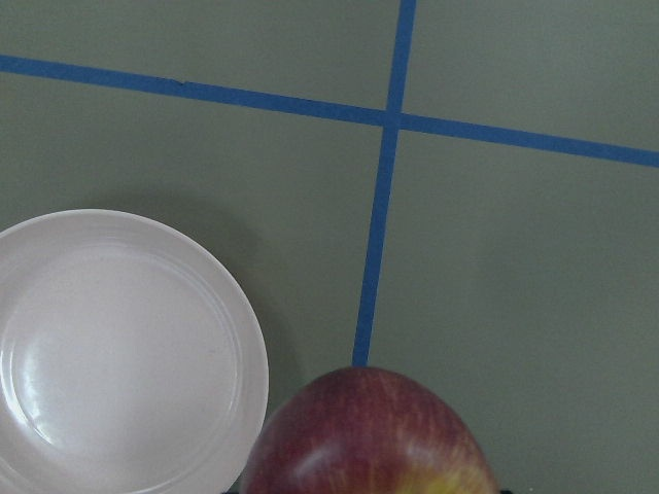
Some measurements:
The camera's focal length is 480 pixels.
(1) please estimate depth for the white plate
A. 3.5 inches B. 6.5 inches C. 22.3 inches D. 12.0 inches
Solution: D
